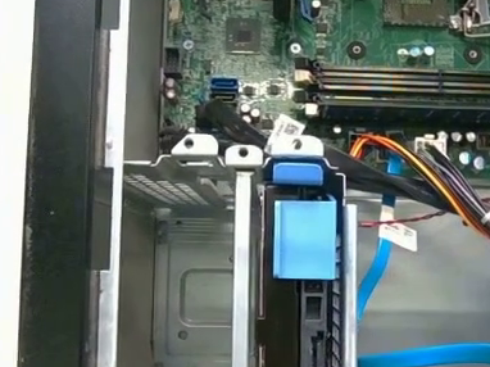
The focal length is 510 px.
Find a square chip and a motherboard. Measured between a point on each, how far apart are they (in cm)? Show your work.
Square chip: pixel (241, 30), depth ≈ 31.7 cm
Motherboard: pixel (316, 17), depth ≈ 32.1 cm
Gap across the image ≈ 4.8 cm
Depth gap = 32.1 - 31.7 = 0.4 cm
Straight-line distance = sqrt(gap across the image^2 + depth gap^2) = sqrt(4.8^2 + 0.4^2) = 4.8 cm
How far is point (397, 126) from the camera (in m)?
0.311
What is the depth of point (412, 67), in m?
0.322
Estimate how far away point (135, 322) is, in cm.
26.7
